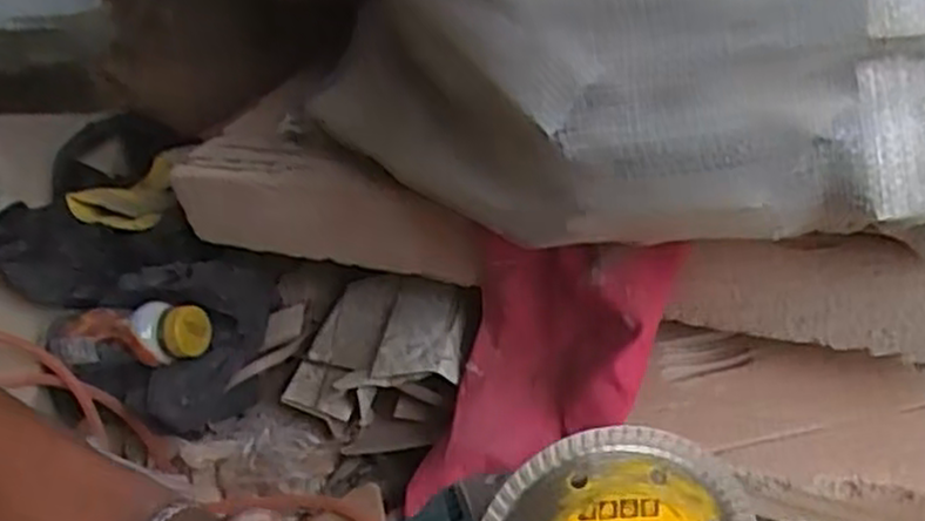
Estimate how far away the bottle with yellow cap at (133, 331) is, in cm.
71.7
